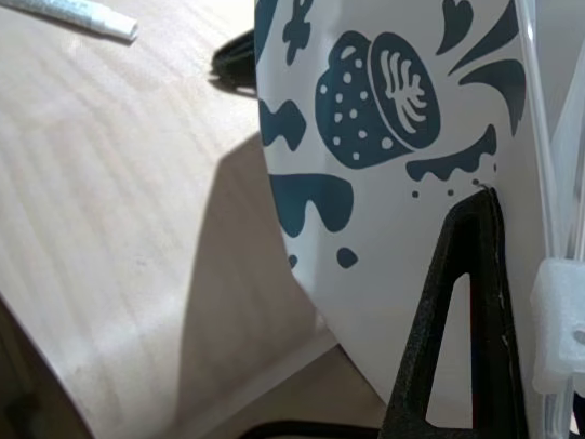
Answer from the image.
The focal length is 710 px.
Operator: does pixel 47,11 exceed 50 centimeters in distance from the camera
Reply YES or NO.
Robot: NO
